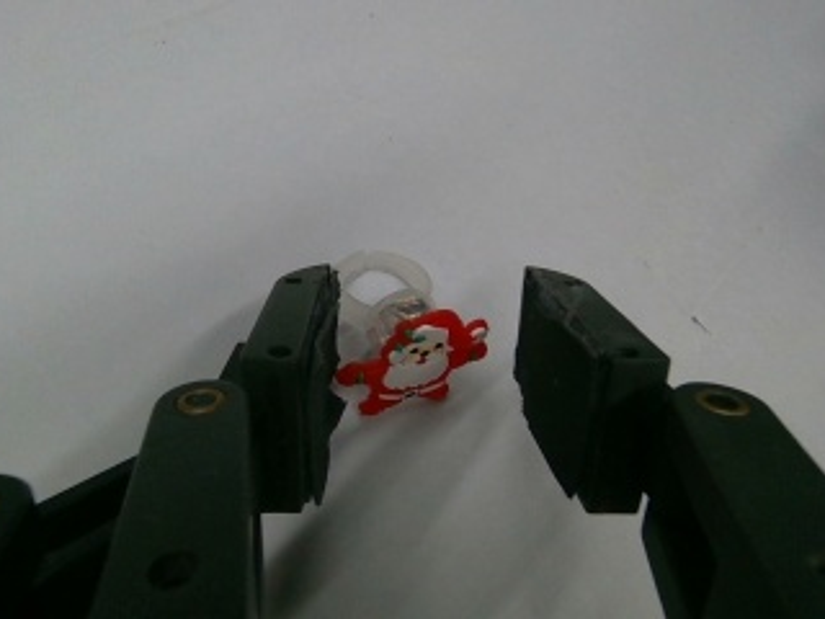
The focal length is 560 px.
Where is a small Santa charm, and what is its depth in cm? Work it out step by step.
Location: (429, 341)
Edges: (370, 332), (478, 358)
Apparent size = √((478 - 370)² + (358 - 332)²) = 111 px
Real size ≈ 1.9 cm
Depth = focal length × real size / apparent size = 560 × 1.9 / 111 = 9.6 cm
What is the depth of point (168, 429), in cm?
6.1
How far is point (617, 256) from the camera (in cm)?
13.1
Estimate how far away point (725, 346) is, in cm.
12.7
